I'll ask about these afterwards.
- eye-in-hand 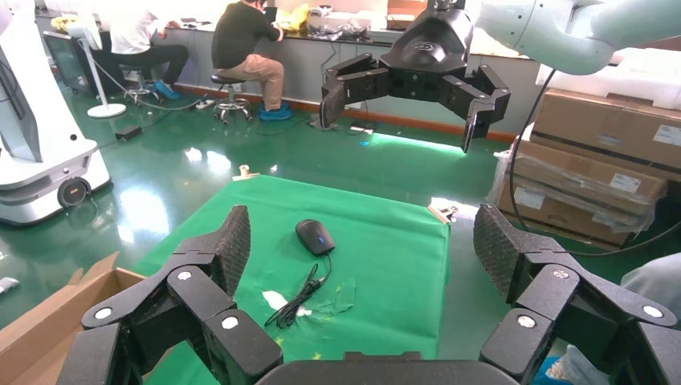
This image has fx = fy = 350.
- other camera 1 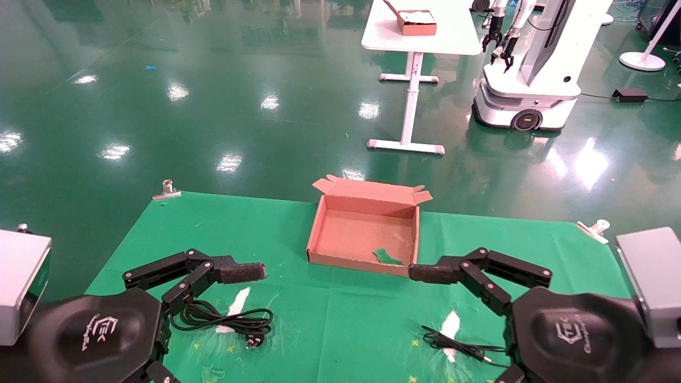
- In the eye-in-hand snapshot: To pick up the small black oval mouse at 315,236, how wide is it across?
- The breadth of the small black oval mouse at 315,236 is about 6.1 cm.
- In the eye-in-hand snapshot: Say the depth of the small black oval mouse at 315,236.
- Measured from the camera, the small black oval mouse at 315,236 is 74.4 cm away.
